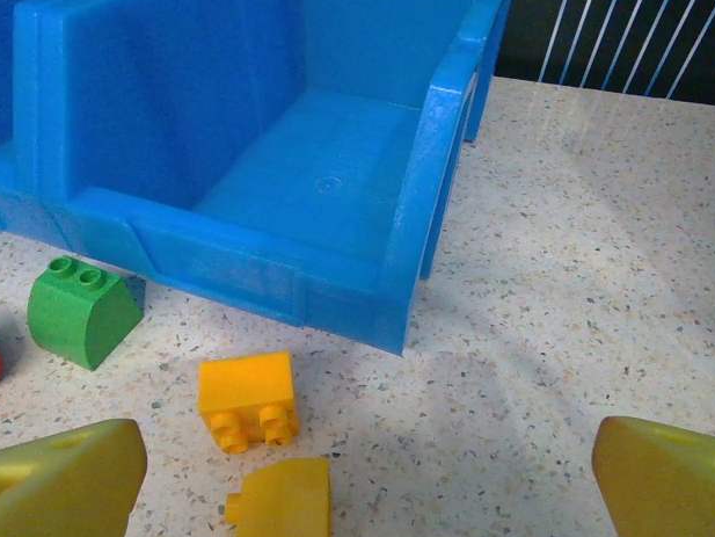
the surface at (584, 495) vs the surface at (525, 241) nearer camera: the surface at (584, 495)
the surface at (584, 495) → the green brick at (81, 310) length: 20.2 centimeters
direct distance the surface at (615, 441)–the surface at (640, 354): 13.9 centimeters
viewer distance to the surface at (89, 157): 18.5 centimeters
